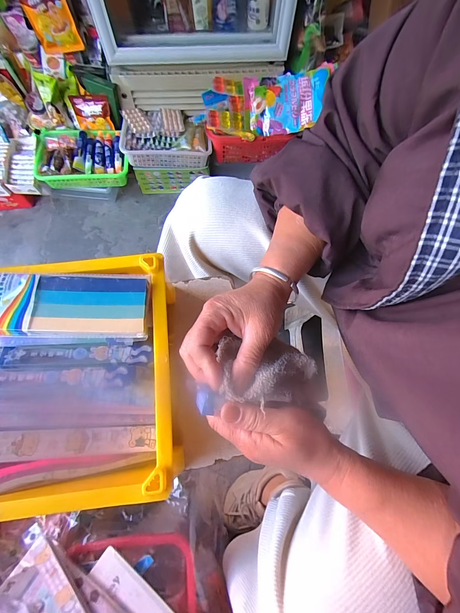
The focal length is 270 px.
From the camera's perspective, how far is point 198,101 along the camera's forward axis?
33.93 inches

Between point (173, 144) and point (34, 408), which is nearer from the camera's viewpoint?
point (34, 408)

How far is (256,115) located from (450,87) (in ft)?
2.50

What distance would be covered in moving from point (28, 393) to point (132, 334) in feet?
0.35

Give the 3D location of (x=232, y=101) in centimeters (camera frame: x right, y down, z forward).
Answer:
(0.7, -60.1, 80.2)

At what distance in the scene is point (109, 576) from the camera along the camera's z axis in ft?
1.22

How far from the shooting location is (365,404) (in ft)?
1.18

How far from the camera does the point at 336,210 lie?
0.899 feet

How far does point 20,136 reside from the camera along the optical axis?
2.781ft

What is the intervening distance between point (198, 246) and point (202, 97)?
0.69 m

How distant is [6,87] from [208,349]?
1.20 metres

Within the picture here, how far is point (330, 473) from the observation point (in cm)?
23.4

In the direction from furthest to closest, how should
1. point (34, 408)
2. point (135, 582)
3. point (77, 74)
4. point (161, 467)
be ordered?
point (77, 74)
point (135, 582)
point (34, 408)
point (161, 467)

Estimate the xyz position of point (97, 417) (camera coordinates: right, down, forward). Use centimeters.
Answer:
(-13.1, 11.0, 27.1)

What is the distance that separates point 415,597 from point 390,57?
438mm

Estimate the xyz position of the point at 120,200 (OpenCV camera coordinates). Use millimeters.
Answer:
(-379, -366, 945)

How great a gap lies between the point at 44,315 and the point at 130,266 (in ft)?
0.31

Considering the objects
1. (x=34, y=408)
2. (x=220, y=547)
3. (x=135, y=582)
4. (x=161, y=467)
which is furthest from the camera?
(x=220, y=547)

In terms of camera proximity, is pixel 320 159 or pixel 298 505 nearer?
pixel 320 159

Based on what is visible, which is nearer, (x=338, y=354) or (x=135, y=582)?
(x=135, y=582)

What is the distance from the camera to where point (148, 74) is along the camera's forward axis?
0.79m

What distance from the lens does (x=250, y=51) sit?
2.576ft

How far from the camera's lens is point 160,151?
0.80 m
